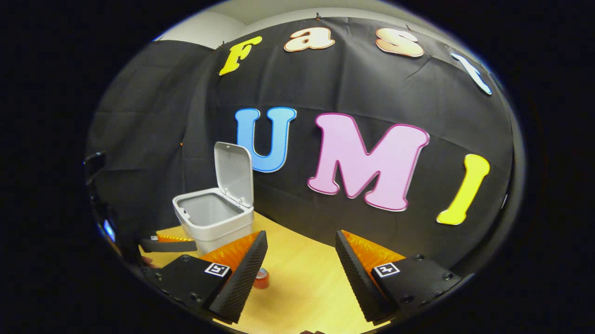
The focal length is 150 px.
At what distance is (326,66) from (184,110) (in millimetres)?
833

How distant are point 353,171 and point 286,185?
0.28m

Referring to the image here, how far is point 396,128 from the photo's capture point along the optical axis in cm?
33.1

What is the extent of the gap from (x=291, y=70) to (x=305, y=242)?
2.748 ft

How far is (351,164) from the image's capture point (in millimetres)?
425

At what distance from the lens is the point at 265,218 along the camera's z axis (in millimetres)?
773

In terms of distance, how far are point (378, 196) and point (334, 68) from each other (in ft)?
1.66

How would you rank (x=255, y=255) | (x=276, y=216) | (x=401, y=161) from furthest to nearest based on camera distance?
(x=276, y=216)
(x=401, y=161)
(x=255, y=255)

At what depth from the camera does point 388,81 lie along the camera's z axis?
0.31 metres

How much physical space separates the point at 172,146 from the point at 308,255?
98.2 cm

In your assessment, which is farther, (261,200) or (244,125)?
(261,200)

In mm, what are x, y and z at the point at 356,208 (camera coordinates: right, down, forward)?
(194, 142, 454)

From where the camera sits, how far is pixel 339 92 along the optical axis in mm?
395

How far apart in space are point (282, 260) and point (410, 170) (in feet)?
1.85

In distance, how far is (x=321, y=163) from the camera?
0.48 m

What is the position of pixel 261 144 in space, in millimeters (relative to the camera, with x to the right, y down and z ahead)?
(-153, -128, 599)

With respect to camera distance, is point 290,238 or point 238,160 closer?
point 238,160

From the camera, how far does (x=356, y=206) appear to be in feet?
1.48

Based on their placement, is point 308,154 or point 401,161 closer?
point 401,161

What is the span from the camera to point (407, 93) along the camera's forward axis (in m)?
0.29

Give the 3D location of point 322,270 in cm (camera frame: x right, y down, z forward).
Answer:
(8.9, 42.2, 43.6)

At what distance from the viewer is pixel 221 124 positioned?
71.5 centimetres

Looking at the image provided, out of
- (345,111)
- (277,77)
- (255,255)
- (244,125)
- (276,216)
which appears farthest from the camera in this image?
(276,216)
